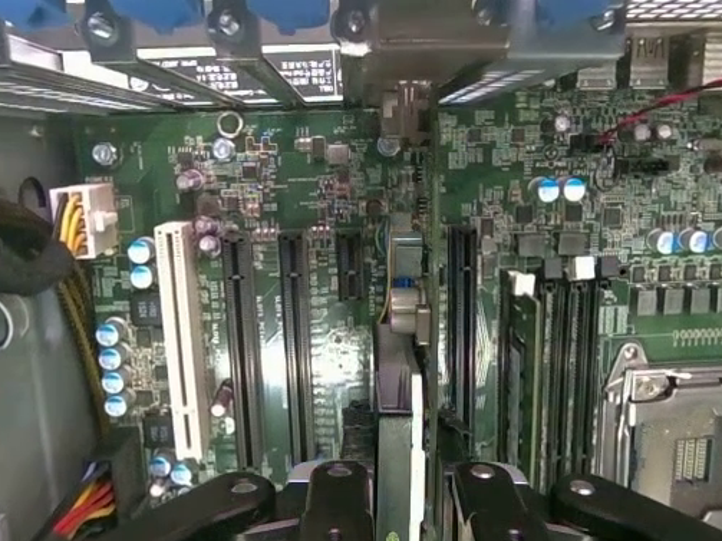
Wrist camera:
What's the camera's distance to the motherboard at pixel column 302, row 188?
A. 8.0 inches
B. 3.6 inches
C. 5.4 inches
A. 8.0 inches

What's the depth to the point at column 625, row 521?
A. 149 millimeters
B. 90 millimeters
B. 90 millimeters

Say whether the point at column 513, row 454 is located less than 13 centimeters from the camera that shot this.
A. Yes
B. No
B. No

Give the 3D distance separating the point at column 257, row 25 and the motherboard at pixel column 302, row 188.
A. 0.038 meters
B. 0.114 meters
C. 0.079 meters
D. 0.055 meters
B. 0.114 meters

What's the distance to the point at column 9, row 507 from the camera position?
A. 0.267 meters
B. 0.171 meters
B. 0.171 meters

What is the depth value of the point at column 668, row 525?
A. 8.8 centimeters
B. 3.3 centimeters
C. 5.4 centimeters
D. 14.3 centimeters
A. 8.8 centimeters

